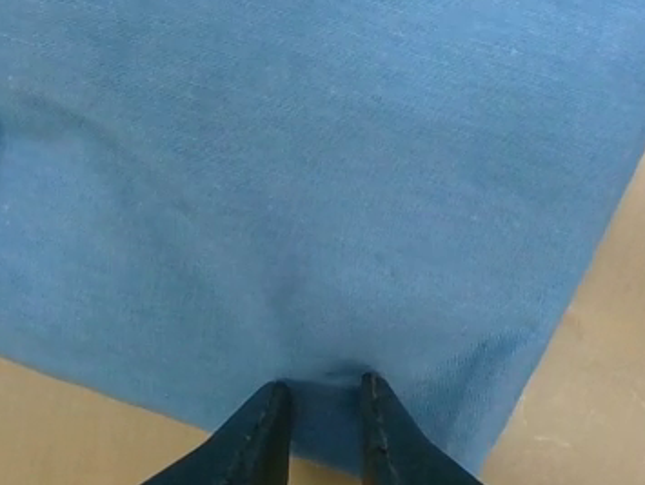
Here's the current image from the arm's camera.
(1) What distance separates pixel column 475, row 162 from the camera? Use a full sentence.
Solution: Pixel column 475, row 162 sits 13.2 cm from the camera.
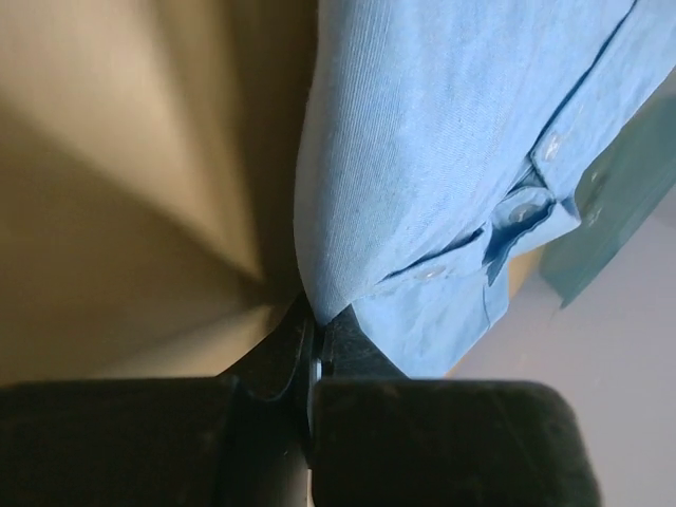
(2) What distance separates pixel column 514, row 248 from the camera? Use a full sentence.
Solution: Pixel column 514, row 248 sits 23.4 cm from the camera.
